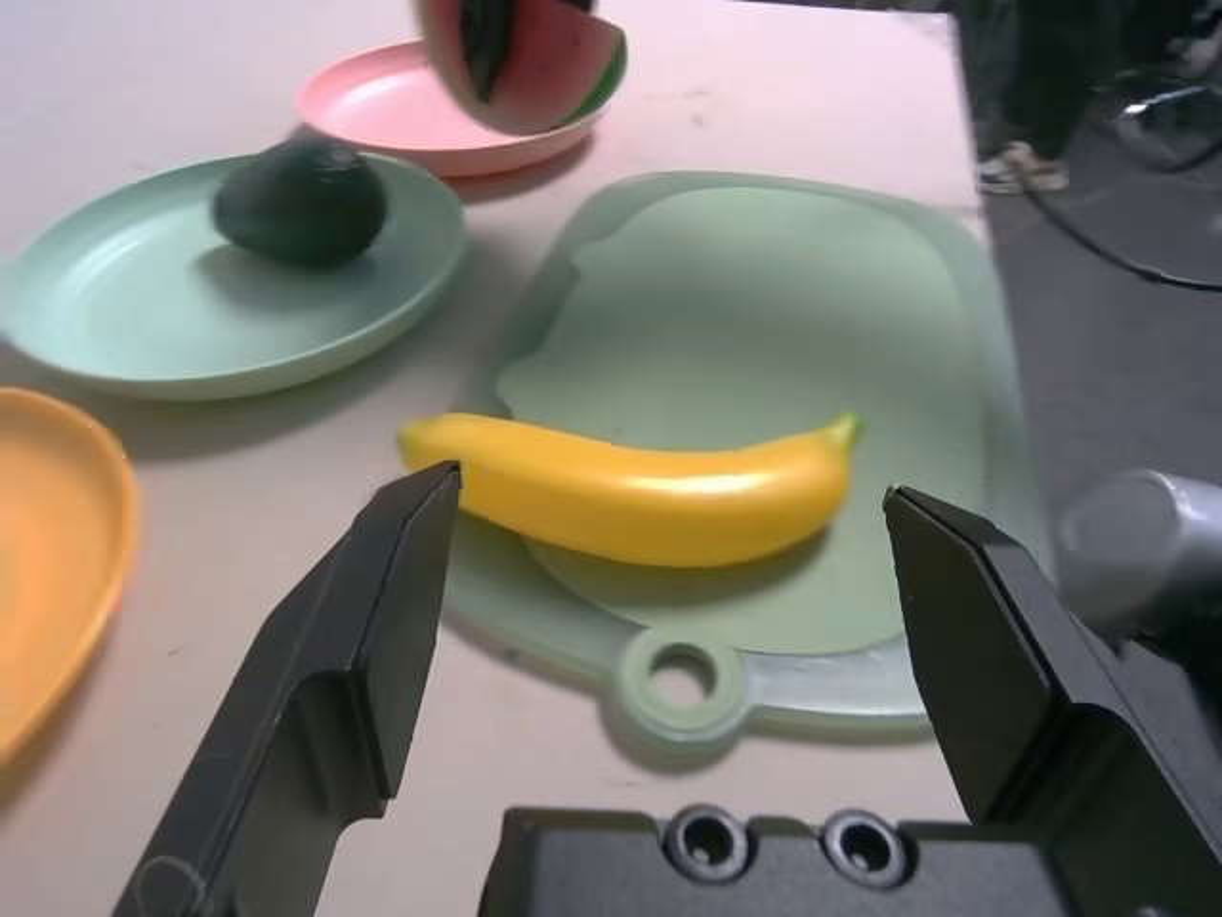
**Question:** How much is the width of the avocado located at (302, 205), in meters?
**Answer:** It's about 0.069 meters across.

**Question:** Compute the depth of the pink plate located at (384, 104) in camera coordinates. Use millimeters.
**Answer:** Depth: 485 millimeters.

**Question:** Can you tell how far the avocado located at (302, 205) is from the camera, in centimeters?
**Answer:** Looks like 32.7 centimeters.

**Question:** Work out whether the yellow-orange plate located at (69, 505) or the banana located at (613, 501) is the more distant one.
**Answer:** The yellow-orange plate sits farther back.

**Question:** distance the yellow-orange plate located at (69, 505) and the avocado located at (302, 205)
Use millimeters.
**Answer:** Approximately 154 millimeters.

